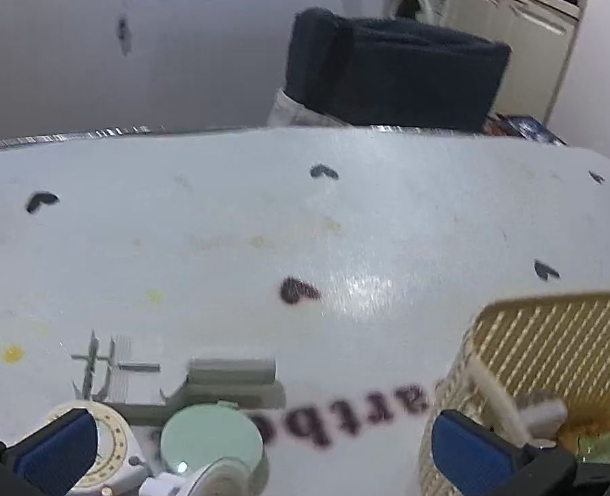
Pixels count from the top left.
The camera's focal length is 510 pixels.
Which lies at a shorter distance from the camera: the surface at (174,244) or the surface at (39,417)? surface at (39,417)
Which object, the surface at (9,218) or the surface at (153,31), has more distance to the camera? surface at (153,31)
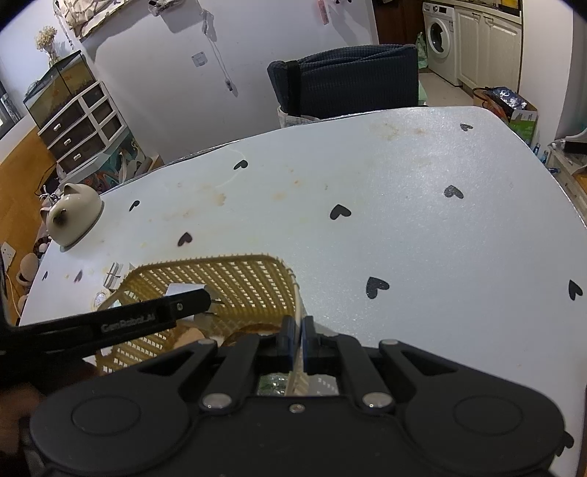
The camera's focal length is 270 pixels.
Which lies at a shorter distance from the camera: the surface at (508,101) or the surface at (386,167)? surface at (386,167)
Which object, the surface at (76,255) or the surface at (235,78), has more distance to the camera? surface at (235,78)
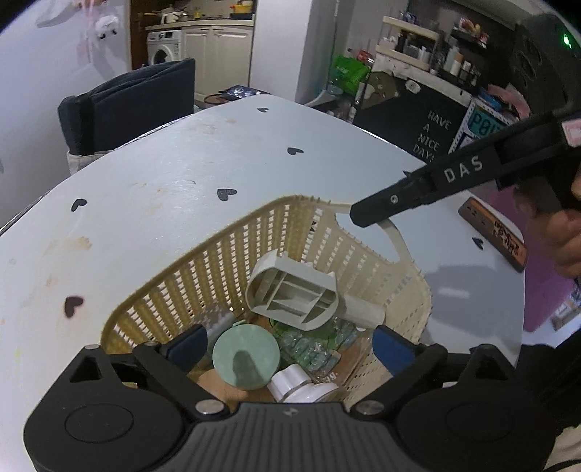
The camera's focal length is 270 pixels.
Which lies at a shorter distance from the camera: the surface at (369,117) or the surface at (339,125)? surface at (339,125)
Which object, the surface at (368,114) or the surface at (421,118), has more distance to the camera? surface at (368,114)
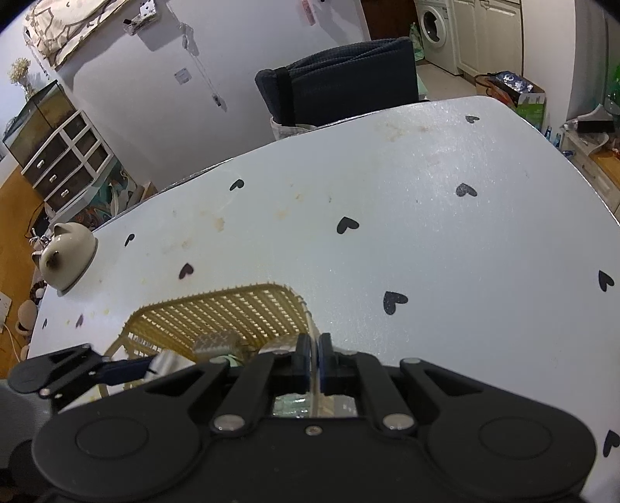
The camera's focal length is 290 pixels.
Which lies at a shorter distance from the camera: the surface at (147,100) or the surface at (539,185)? surface at (539,185)
Which object, the surface at (369,298) or the surface at (360,375), has more distance to the camera? surface at (369,298)
